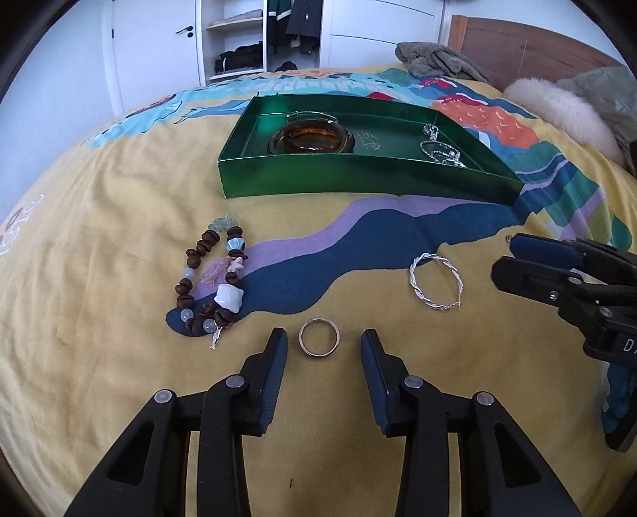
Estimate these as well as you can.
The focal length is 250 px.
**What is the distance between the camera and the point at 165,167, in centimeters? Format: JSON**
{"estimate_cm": 21.1}

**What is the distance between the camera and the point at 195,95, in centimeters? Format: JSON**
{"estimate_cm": 47.6}

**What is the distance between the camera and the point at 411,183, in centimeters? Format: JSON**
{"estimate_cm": 18.7}

